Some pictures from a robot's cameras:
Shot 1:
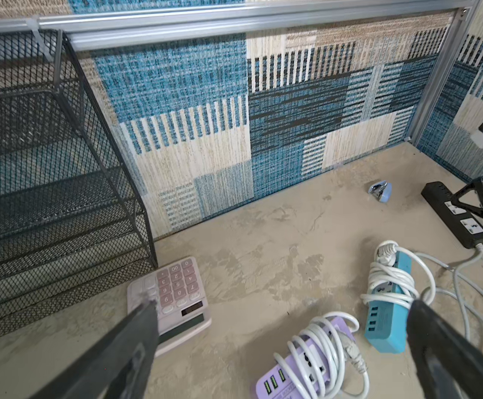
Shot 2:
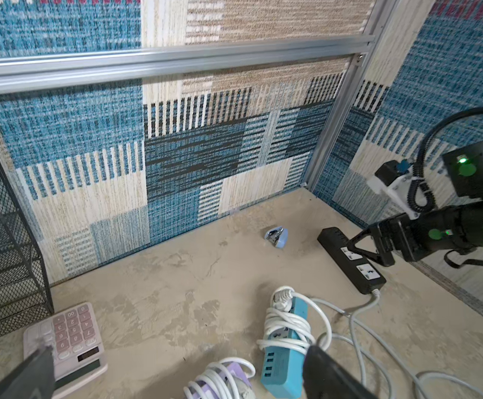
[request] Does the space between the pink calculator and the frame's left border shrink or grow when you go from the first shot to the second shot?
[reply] Shrink.
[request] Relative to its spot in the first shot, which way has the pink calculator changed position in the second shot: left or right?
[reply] Left.
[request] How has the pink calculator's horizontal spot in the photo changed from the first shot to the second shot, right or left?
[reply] Left.
